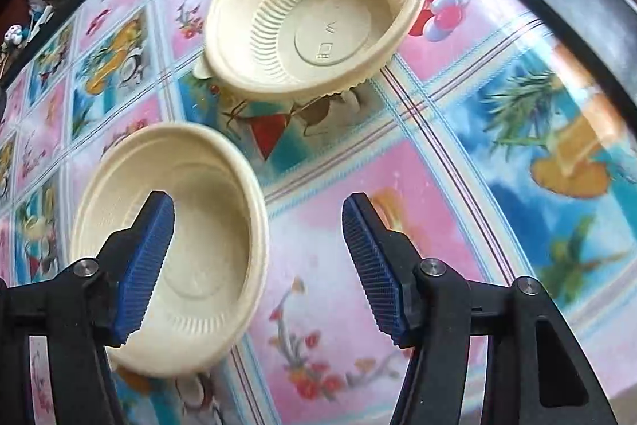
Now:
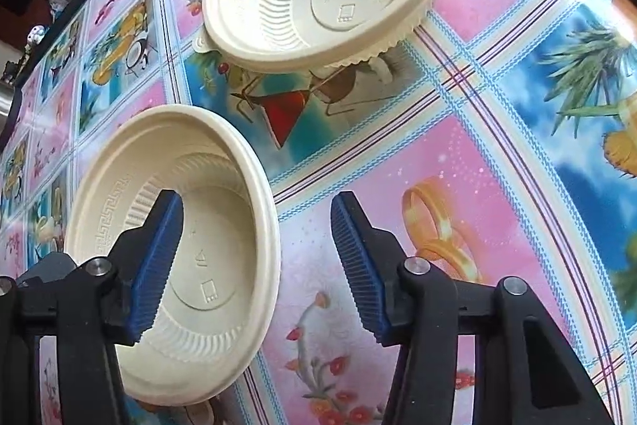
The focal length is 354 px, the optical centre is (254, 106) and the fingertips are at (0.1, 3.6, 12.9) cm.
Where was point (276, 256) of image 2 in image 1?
[266, 253]
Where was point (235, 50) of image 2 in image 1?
[231, 79]
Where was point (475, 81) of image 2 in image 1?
[427, 113]
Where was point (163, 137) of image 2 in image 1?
[163, 149]
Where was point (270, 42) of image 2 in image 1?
[259, 72]
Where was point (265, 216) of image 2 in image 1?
[258, 221]
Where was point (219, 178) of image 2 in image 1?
[210, 185]
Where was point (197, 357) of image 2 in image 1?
[188, 338]
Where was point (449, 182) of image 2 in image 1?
[402, 192]
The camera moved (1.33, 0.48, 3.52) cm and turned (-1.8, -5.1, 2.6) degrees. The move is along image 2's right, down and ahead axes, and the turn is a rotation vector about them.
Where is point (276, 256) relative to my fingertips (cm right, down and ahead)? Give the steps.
Same point in image 1: (266, 253)
Lens distortion: small
With the camera's turn undone = (266, 253) rotated by (1.8, 5.1, -2.6) degrees = (304, 240)
Parallax in x = 304 - 276 = 28 px
Pixels from centre = 304 - 254 = 50 px
Depth = (focal length * move right - pixels from centre * move ahead) / parallax = (354 * 1.33 - 50 * 3.52) / 28 = (470.82 - 176) / 28 = 294.82 / 28 = 10.5 cm
Right of the camera ≈ 0.7 cm
Down from the camera ≈ 4.8 cm
Offset = (right, down, depth) - fingertips = (0.7, 4.8, 10.5) - (0.1, 3.6, 12.9) = (0.6, 1.2, -2.4) cm
Would closing now pinch that exact spot? maybe
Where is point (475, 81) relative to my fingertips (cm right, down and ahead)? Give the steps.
Same point in image 1: (427, 113)
Lens distortion: too large to triangulate
Depth by eye ≈ 12.9 cm
Right of the camera ≈ 9.4 cm
Down from the camera ≈ -1.1 cm
Offset = (right, down, depth) - fingertips = (9.4, -1.1, 12.9) - (0.1, 3.6, 12.9) = (9.3, -4.7, 0.0) cm
Would closing now pinch that exact spot? no
